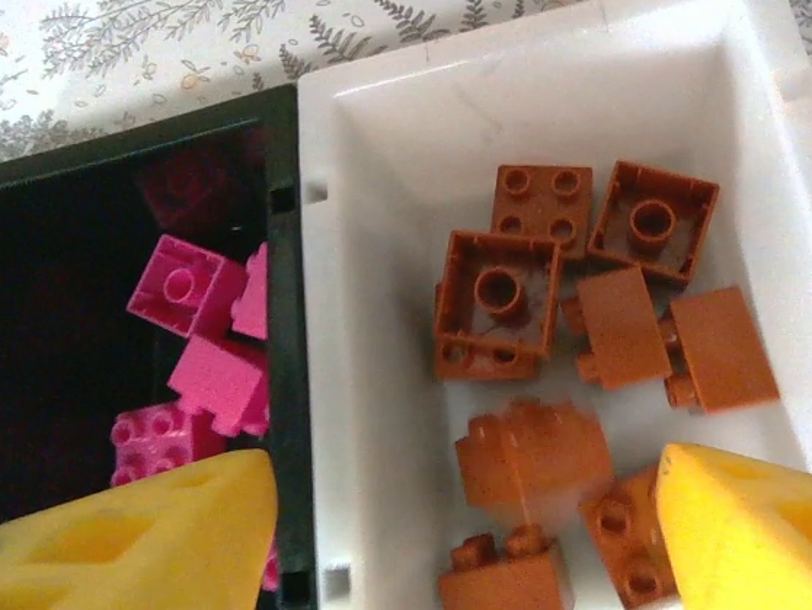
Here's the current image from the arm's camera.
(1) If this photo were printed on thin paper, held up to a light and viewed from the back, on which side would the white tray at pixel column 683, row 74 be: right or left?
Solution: Left
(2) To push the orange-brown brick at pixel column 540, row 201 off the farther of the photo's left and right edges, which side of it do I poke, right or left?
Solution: Right
